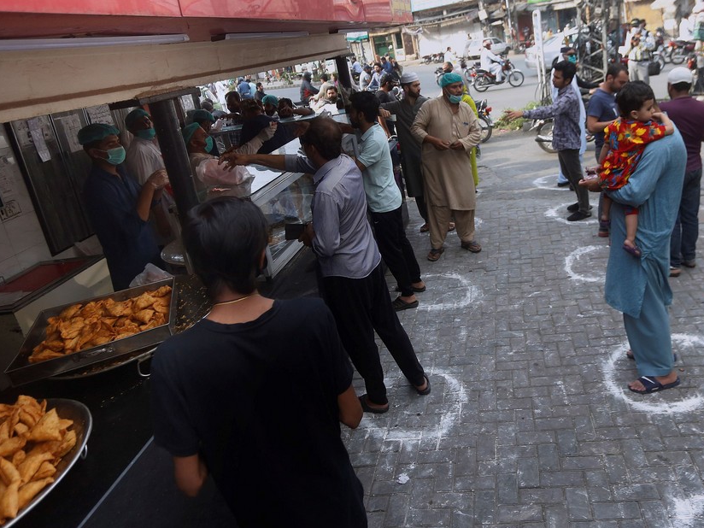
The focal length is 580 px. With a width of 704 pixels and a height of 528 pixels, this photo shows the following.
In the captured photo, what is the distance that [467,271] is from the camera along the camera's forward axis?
6279 mm

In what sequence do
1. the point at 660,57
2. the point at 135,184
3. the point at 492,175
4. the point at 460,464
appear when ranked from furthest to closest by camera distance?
the point at 660,57, the point at 492,175, the point at 135,184, the point at 460,464

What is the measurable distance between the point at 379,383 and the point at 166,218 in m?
2.97

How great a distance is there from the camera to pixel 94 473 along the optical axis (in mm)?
2576

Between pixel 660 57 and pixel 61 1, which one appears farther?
pixel 660 57

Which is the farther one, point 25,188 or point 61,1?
point 25,188

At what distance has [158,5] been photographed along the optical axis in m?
1.99

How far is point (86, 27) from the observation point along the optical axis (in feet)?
6.36

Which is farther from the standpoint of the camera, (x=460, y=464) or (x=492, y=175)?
(x=492, y=175)

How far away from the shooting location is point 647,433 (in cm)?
339

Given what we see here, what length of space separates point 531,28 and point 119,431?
41.8 metres

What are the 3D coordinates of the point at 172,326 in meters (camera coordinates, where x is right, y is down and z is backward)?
(-1.00, 0.35, -3.30)

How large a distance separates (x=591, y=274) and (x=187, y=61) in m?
4.27

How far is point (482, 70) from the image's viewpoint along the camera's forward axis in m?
22.5

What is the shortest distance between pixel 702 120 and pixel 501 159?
6.45 meters

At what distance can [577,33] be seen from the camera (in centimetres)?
1396

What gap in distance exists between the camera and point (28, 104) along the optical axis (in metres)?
1.93

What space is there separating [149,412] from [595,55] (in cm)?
1345

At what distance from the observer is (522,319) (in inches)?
198

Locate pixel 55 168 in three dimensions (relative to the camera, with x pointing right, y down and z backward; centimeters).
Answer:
(-289, -93, -586)

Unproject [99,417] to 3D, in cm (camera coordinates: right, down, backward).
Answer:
(-126, 77, -298)

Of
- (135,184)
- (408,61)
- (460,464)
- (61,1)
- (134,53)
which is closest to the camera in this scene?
(61,1)

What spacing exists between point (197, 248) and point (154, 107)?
6.26 feet
